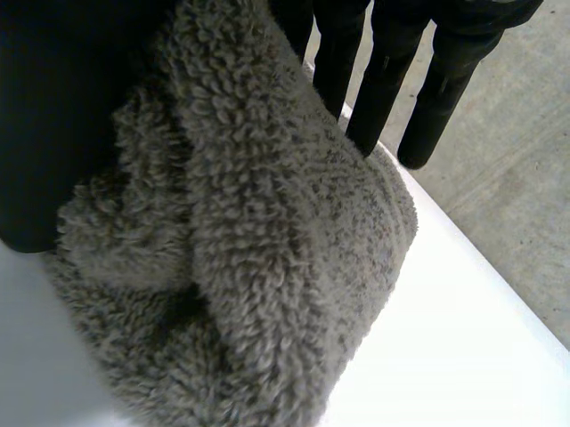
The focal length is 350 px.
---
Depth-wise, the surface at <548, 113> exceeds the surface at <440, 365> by 34 cm.
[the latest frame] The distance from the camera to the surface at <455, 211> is 60 cm.
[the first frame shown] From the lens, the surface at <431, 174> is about 63 cm away.
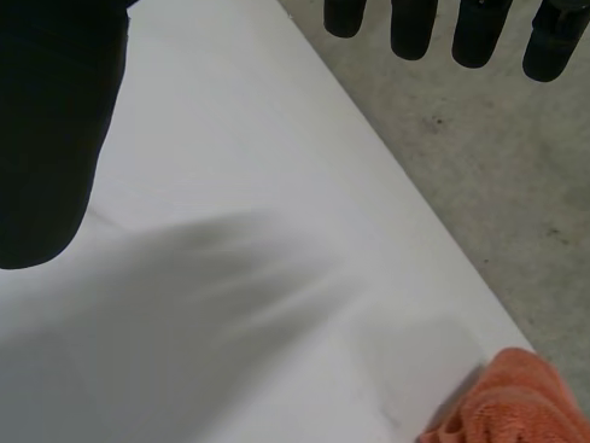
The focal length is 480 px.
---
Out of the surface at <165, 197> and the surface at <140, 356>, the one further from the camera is the surface at <165, 197>.
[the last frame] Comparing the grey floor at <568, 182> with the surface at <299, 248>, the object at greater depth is the grey floor at <568, 182>.
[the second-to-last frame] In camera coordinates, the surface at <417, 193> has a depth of 58 cm.
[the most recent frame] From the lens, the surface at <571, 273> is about 57 cm away.
